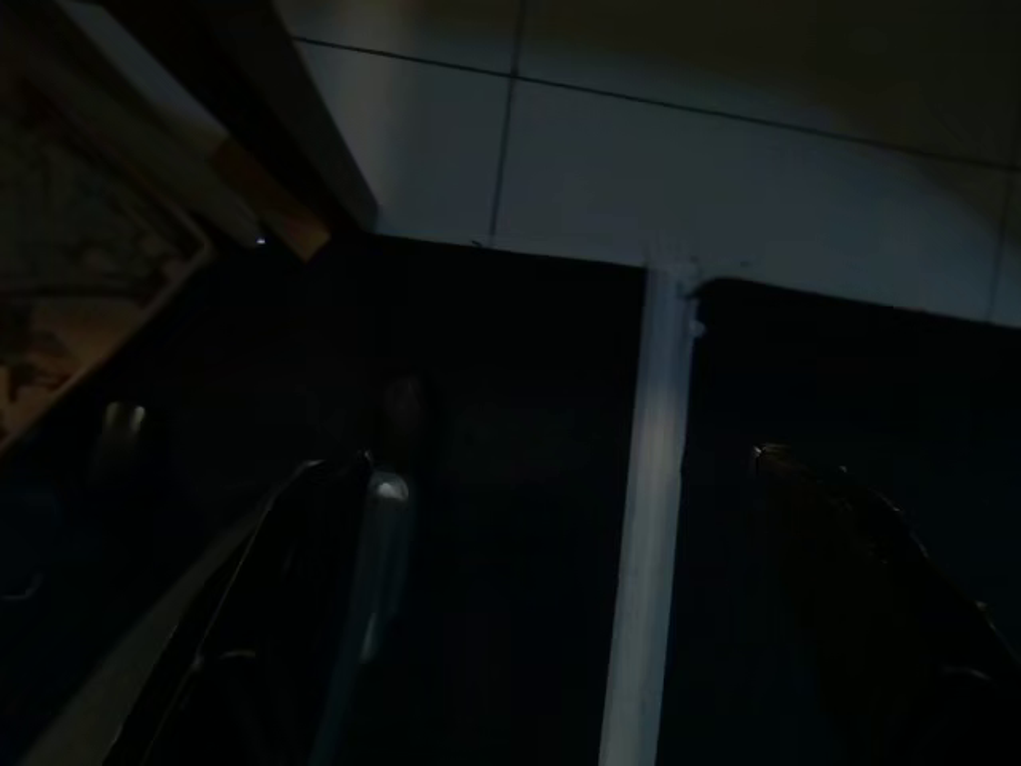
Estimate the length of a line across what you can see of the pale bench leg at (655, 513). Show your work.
Real size: about 5.4 cm
Endpoints: (624, 511), (676, 516)
Apparent size = sqrt((676 - 624)^2 + (516 - 511)^2) = 52 px
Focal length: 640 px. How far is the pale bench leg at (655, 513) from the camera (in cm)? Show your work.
Distance from the camera = focal length * real size / apparent size = 640 * 5.4 / 52 = 66.5 cm
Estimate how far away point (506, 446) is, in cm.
64.8
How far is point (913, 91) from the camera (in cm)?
80.3
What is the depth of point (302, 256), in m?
0.65
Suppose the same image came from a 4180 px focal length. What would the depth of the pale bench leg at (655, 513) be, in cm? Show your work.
Distance from the camera = focal length * real size / apparent size = 4180 * 5.4 / 52 = 434.1 cm
